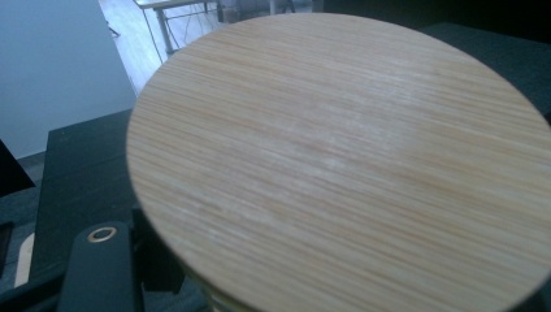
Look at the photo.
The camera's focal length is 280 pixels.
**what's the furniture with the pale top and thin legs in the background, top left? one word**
Table

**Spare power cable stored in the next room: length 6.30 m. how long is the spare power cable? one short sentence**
The spare power cable is 6.30 m long.

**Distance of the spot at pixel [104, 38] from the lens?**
1.32 metres.

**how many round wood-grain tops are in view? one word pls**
One

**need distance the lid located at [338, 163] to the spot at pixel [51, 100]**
1.65 metres.

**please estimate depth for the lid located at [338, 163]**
0.06 metres.

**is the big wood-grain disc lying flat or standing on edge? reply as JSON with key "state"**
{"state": "flat"}

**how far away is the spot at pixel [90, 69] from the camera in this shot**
1.33 metres.

